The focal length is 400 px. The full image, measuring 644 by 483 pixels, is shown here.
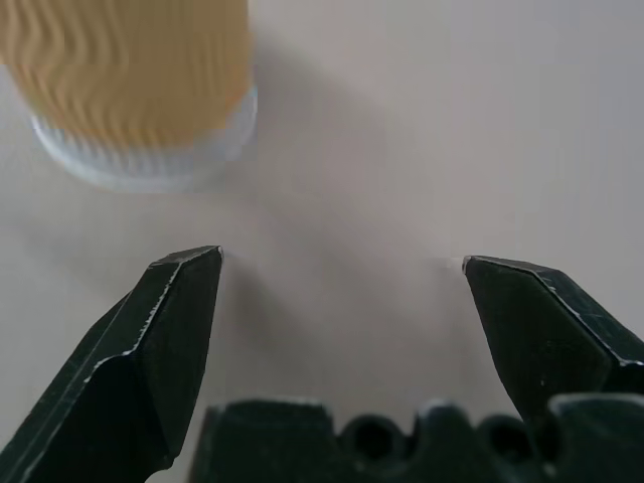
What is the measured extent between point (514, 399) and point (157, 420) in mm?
67

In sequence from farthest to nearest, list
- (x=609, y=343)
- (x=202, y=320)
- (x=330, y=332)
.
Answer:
1. (x=330, y=332)
2. (x=202, y=320)
3. (x=609, y=343)

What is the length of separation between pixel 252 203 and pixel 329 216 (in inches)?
0.92

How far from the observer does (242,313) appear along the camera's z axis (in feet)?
0.346

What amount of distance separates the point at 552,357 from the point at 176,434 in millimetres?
67

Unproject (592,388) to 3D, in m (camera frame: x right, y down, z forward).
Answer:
(0.043, 0.023, 0.061)

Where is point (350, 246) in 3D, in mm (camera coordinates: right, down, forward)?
(10, 2, 116)

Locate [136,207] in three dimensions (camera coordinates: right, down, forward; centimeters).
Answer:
(-5.2, -0.9, 11.5)

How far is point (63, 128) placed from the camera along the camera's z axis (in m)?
0.098

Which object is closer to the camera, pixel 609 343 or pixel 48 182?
pixel 609 343

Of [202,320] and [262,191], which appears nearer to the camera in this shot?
[202,320]

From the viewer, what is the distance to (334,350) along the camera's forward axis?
10.5 cm

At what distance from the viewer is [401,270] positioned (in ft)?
0.376

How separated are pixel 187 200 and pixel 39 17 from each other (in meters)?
0.056

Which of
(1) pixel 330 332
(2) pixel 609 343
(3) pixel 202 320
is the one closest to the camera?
(2) pixel 609 343

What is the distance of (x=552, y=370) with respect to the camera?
6.9cm

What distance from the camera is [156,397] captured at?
0.061 meters

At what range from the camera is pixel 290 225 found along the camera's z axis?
0.117m

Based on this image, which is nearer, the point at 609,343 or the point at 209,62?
the point at 609,343

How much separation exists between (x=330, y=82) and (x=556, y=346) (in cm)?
10.3

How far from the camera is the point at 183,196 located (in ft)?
0.384

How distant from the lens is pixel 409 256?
117 millimetres
